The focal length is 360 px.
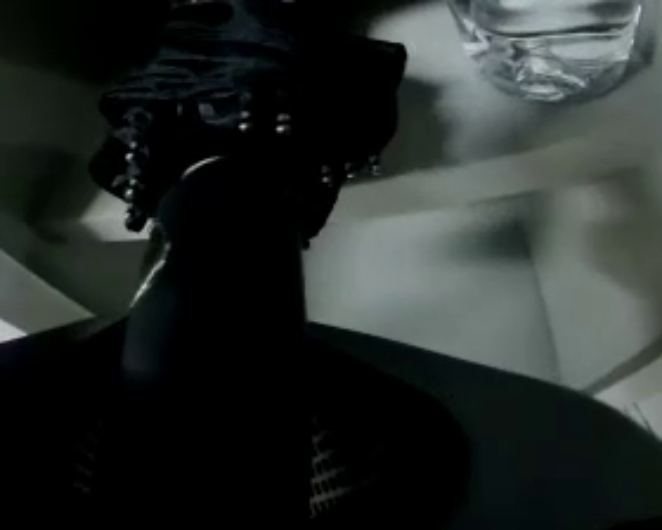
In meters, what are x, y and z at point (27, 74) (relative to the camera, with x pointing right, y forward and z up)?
(-0.135, 0.106, 0.079)

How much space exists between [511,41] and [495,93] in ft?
0.08

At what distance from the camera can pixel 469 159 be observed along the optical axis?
0.12 metres

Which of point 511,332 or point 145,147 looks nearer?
point 145,147

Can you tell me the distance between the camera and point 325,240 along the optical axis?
36.7cm

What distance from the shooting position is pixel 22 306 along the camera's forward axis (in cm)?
12.8

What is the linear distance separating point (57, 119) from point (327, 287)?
0.874ft

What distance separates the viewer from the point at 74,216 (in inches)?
5.56

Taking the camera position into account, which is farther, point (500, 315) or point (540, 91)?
point (500, 315)

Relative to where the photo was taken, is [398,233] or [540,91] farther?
[398,233]

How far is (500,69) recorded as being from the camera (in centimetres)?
11.7

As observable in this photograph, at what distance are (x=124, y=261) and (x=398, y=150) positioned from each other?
0.16m

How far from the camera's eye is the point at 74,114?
0.14 m

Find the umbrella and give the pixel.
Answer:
(251,88)

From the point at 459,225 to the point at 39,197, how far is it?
33.1cm

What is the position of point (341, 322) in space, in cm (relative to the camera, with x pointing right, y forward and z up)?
(1.0, 33.2, -5.0)

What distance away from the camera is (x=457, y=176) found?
12.3 centimetres

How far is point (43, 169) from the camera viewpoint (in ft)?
0.42
